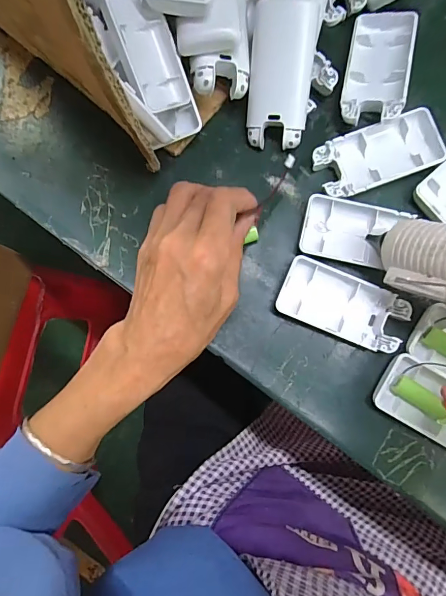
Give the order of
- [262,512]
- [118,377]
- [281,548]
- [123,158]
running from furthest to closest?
[262,512]
[281,548]
[123,158]
[118,377]

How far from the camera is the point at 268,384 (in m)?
0.309

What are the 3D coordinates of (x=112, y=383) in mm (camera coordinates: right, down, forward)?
(-73, 57, 265)

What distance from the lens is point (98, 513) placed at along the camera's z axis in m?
0.832

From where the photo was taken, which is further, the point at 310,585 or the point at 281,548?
the point at 281,548

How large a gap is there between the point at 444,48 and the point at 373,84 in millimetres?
73

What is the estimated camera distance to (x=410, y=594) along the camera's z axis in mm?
437

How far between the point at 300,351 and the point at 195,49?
22.6 centimetres

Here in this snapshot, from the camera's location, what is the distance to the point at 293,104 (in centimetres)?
30.5

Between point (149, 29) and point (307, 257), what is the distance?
0.616ft

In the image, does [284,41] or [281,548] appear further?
[281,548]

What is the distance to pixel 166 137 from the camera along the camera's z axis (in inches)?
11.19

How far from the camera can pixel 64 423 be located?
26.9 centimetres

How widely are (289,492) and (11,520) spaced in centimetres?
33.5

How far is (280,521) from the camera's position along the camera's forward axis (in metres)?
0.451

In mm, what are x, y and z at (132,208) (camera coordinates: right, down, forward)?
(-71, -69, 321)

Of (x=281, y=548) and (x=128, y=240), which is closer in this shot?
(x=128, y=240)

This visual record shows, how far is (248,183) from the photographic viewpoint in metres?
0.326

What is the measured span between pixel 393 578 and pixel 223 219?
437 millimetres

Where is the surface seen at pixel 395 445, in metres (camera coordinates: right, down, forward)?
(0.132, 0.113, 0.306)

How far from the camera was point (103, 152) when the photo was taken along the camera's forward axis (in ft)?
1.066

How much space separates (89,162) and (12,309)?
1.020 ft

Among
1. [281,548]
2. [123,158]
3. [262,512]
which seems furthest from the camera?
[262,512]
